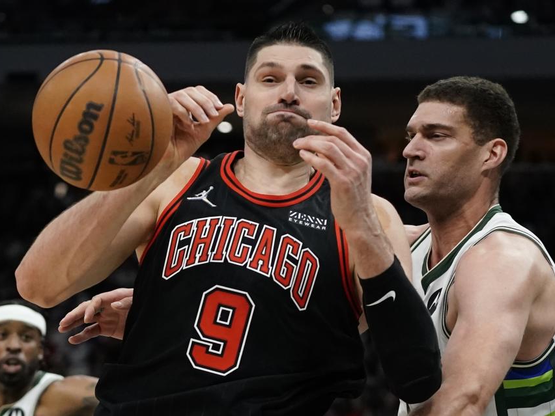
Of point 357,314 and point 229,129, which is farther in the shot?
point 229,129

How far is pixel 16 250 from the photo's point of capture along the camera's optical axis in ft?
43.1

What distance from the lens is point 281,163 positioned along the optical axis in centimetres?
288

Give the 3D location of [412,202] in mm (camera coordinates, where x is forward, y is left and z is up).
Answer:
(3322, -543, 24)

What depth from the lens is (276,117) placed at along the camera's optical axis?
2.74 metres

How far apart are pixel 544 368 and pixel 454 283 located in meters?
0.44

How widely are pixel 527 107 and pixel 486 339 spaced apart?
12015 millimetres

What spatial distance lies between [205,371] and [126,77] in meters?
0.91

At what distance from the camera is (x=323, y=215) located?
279 centimetres

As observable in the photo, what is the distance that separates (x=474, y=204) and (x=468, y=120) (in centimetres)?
34

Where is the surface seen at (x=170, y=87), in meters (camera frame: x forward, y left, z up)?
(12.72, 1.64, 1.85)

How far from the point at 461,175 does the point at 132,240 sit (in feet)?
4.41

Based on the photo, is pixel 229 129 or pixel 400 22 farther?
pixel 229 129

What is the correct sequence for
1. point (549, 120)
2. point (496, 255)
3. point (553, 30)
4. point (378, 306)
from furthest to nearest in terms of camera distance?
point (549, 120) → point (553, 30) → point (496, 255) → point (378, 306)

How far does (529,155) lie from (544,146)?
1312 mm

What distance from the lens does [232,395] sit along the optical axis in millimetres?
2482

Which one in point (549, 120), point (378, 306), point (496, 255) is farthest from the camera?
point (549, 120)

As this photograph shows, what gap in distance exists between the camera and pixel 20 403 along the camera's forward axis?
5.36m

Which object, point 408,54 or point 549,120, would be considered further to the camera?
point 549,120

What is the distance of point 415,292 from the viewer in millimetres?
2434

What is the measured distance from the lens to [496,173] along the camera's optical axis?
11.1 ft

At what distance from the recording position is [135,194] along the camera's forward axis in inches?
97.9

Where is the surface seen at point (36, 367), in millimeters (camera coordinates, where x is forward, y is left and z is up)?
(5442, 1579, -1047)
